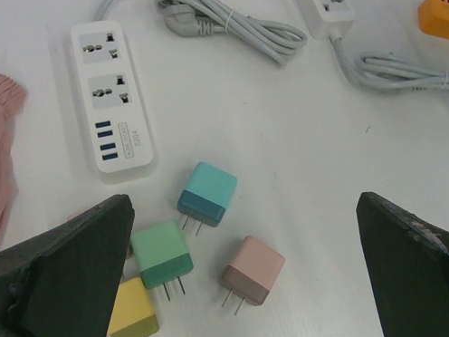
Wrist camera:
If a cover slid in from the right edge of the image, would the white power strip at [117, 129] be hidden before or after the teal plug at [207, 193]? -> after
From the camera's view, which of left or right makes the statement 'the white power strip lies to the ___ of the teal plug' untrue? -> right
